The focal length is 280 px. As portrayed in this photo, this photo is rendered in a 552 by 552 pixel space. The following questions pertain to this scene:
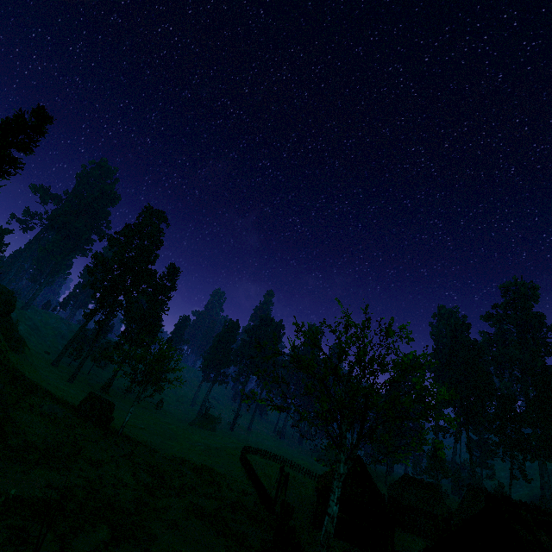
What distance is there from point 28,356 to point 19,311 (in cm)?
5802

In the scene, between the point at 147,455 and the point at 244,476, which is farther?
the point at 244,476

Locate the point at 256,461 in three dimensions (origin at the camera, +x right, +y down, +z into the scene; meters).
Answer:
(-3.04, 29.01, 43.28)

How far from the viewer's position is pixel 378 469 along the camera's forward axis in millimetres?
76312

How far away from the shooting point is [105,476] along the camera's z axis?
19609 millimetres

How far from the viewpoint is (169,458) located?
29625mm

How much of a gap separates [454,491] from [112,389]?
89961 millimetres

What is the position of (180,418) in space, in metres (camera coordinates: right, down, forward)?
(-24.52, 36.72, 71.00)

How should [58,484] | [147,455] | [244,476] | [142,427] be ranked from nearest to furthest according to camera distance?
[58,484]
[147,455]
[244,476]
[142,427]

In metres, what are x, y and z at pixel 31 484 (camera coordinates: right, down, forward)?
(-13.52, 11.52, 15.27)

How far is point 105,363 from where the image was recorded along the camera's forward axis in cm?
7950

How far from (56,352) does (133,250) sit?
39.6 meters

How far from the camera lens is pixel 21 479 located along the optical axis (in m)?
15.2

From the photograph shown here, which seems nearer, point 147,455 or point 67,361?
point 147,455

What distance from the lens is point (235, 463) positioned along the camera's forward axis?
3900 centimetres

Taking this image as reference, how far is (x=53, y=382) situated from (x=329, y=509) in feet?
125

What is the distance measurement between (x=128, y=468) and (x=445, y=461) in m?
71.7

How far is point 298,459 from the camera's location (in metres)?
68.9

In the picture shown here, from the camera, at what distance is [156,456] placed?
28281 mm

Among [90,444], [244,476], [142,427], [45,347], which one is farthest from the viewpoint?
[45,347]

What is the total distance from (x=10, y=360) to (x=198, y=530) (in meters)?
25.6

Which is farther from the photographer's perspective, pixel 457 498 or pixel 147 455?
pixel 457 498

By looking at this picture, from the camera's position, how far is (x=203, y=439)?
171 ft
